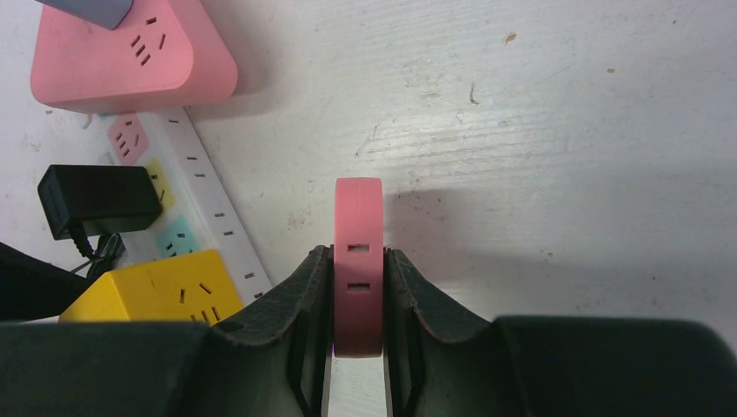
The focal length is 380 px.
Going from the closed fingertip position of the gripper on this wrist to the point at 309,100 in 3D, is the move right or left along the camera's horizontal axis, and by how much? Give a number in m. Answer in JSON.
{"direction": "left", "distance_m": 0.029}

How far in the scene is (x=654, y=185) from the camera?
146mm

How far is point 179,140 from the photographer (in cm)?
23.8

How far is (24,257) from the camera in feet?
0.649

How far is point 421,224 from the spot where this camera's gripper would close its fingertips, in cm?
5.2

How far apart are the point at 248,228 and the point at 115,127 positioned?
0.374 feet

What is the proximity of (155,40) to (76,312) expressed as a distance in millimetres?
138

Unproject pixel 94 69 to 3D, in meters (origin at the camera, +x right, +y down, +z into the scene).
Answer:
(-0.150, -0.076, 0.205)

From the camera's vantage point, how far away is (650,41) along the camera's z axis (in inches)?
5.64

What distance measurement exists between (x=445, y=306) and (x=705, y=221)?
0.403 ft

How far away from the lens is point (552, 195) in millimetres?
163

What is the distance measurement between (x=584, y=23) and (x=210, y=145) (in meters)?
0.220

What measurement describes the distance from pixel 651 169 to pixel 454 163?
0.255 feet

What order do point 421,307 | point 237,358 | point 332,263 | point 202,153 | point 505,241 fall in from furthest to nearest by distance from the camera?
point 202,153 > point 505,241 > point 332,263 > point 421,307 > point 237,358

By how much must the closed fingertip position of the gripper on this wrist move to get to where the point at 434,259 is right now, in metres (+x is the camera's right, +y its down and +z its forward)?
(0.037, 0.007, 0.039)

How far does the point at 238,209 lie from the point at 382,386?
13.9cm

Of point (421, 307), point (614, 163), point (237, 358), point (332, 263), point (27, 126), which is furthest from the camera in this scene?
point (27, 126)

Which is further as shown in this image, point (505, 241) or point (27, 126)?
point (27, 126)

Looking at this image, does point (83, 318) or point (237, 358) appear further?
point (83, 318)

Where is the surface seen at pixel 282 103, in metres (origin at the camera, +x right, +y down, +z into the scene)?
(-0.049, -0.062, 0.223)

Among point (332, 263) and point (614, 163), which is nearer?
point (332, 263)

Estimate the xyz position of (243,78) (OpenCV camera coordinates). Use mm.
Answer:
(-76, -81, 236)

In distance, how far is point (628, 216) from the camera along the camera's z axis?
0.151m

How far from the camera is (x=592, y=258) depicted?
0.157m

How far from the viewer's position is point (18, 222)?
1.260ft

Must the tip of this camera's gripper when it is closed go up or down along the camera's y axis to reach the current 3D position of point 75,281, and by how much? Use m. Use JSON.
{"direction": "down", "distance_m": 0.023}

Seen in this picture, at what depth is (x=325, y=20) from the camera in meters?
0.207
